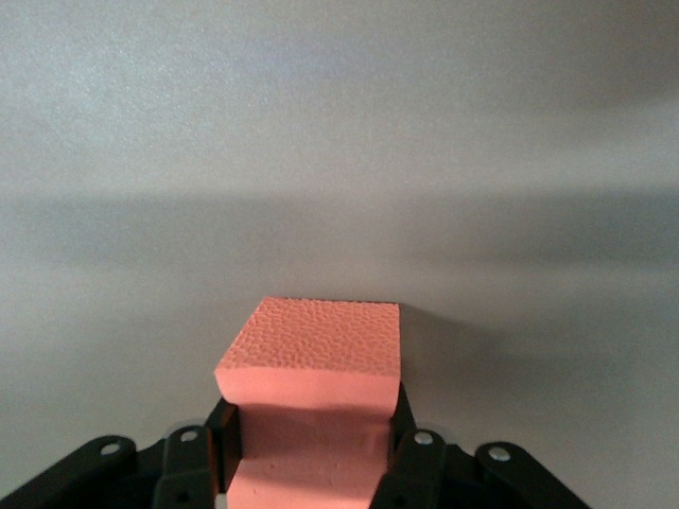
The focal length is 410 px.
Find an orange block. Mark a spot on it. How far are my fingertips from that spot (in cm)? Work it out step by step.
Where the fingertips would meet: pixel (317, 414), depth ≈ 16.4 cm
Orange block: pixel (310, 370), depth ≈ 12.9 cm
Ahead = object depth - fingertip depth = 12.9 - 16.4 = -3.5 cm
Right of the fingertips ≈ 0.0 cm
Down from the fingertips ≈ -2.7 cm
Distance = √(ahead² + right² + down²) = √((-3.5)² + 0.0² + (-2.7)²) = 4.4 cm
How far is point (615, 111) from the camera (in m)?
0.152
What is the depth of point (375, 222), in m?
0.169
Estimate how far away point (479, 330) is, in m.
0.178
